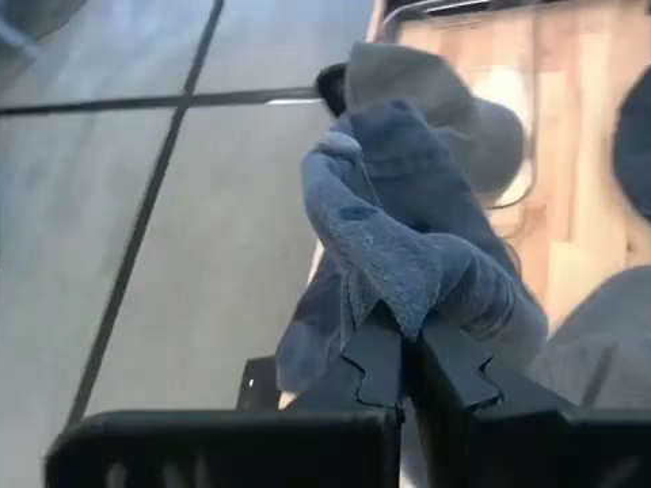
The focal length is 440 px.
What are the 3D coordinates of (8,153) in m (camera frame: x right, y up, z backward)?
(-1.824, 0.522, -2.701)

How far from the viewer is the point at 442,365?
70 millimetres

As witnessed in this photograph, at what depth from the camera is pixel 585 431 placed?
0.03 metres

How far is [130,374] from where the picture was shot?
1785 mm

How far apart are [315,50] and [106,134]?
1.20 m

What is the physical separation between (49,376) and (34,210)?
0.92m

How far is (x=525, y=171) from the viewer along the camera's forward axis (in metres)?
0.49

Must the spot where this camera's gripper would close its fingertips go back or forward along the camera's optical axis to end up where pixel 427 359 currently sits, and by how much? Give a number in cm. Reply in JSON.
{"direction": "back", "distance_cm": 3.1}

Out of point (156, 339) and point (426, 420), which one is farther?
point (156, 339)

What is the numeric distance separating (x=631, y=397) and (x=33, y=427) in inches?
88.22

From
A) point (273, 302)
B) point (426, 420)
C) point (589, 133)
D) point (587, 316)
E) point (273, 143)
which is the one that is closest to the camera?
point (426, 420)

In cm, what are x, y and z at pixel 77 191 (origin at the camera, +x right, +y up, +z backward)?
(-123.6, 26.2, -231.5)

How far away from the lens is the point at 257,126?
6.417 feet

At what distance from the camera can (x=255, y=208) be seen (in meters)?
1.80

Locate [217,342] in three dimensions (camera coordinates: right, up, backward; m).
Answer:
(-0.395, -0.364, -1.663)

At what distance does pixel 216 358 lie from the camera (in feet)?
5.38

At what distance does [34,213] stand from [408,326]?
277.6cm

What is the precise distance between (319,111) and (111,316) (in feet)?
4.03

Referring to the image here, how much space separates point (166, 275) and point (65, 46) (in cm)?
192.9

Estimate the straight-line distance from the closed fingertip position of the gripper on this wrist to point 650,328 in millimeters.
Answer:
360

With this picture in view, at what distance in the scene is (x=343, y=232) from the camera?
4.19 inches

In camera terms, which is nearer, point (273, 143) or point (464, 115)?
point (464, 115)

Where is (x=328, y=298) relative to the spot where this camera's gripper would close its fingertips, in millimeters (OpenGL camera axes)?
(-16, -30, -298)

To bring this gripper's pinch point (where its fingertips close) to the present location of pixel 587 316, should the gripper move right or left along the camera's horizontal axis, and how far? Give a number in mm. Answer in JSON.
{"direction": "right", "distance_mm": 232}

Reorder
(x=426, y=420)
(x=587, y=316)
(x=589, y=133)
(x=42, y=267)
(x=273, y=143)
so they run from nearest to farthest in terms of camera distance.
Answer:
1. (x=426, y=420)
2. (x=587, y=316)
3. (x=589, y=133)
4. (x=273, y=143)
5. (x=42, y=267)

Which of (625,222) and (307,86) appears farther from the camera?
(307,86)

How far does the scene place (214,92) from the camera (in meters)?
2.15
